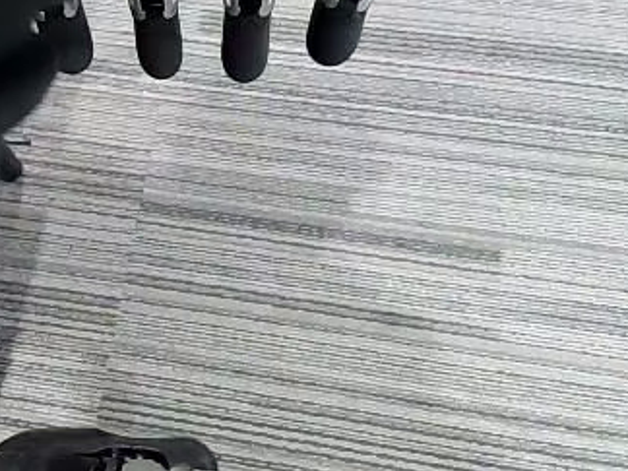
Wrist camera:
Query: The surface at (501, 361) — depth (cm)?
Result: 55.7
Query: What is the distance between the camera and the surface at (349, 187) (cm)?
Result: 57.9
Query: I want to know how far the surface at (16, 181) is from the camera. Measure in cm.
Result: 53.7
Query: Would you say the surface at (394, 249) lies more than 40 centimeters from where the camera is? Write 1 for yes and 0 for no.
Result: 1
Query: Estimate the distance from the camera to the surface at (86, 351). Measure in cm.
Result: 51.2
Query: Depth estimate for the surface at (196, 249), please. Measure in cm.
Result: 54.6
